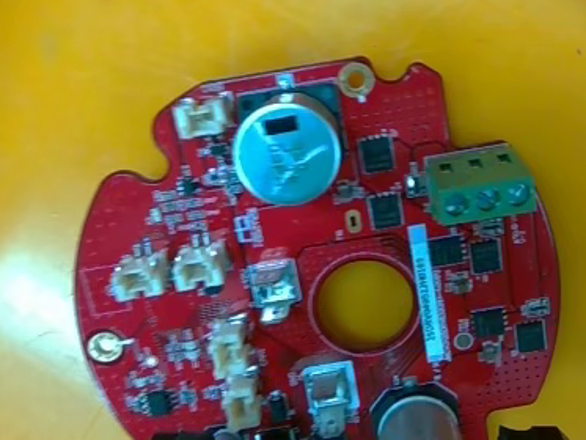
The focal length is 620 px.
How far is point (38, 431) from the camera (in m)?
0.143
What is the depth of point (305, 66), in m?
0.111
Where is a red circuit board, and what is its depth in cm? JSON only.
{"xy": [170, 341], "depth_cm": 11.9}
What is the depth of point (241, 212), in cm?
11.3
